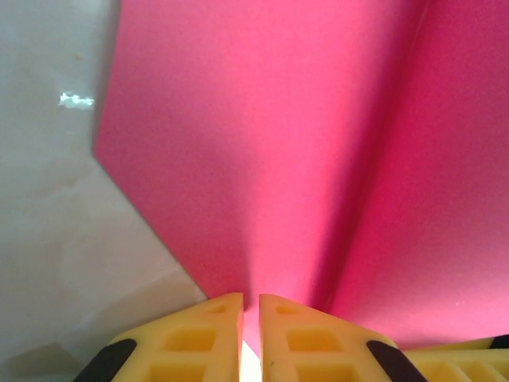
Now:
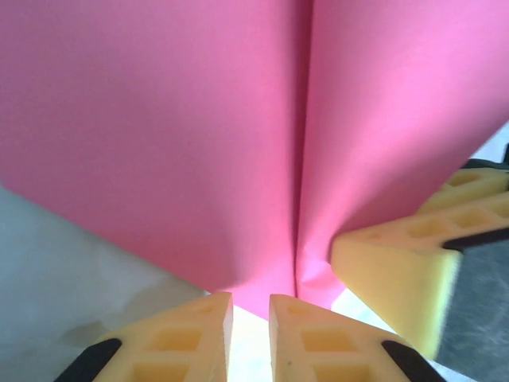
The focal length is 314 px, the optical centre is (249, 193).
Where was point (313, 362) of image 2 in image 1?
on the gripper
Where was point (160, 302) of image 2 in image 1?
[137, 314]
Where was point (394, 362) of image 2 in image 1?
on the gripper
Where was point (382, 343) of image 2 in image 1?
on the gripper
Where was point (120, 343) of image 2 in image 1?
on the gripper
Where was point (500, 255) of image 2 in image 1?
out of view
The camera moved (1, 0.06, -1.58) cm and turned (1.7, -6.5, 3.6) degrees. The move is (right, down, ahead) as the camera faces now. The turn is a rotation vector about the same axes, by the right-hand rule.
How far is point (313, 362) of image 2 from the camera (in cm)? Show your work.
Same point in image 1: it moves with the camera, so can't triangulate
Depth: about 5.7 cm
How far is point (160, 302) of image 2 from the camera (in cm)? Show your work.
Same point in image 1: (137, 314)
Lens distortion: small
Without the rotation = (137, 314) rotated by (-1.7, 6.5, -3.6) degrees = (182, 326)
Disparity in y = 326 - 302 = 24 px
Pixels from centre = 326 - 193 = 133 px
Depth = (focal length * move down - pixels from centre * move ahead) / disparity = (314 * 0.06 - 133 * (-1.58)) / 24 = (18.84 - (-210.14)) / 24 = 228.98 / 24 = 9.5 cm
